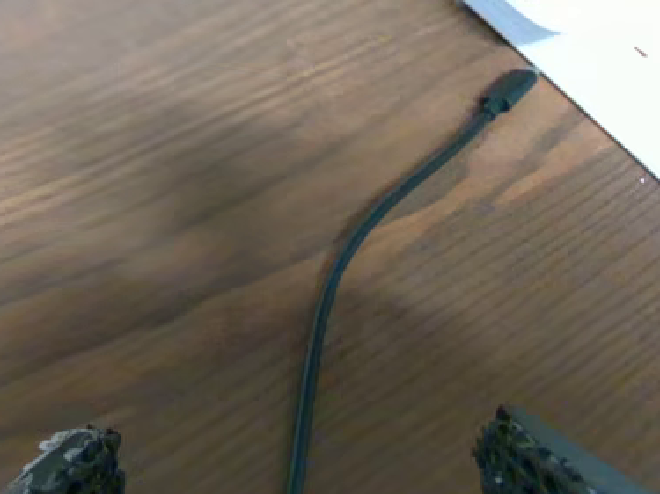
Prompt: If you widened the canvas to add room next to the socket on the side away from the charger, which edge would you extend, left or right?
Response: Right

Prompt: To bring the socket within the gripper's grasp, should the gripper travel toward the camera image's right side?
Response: Yes

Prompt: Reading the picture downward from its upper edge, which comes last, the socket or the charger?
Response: The charger

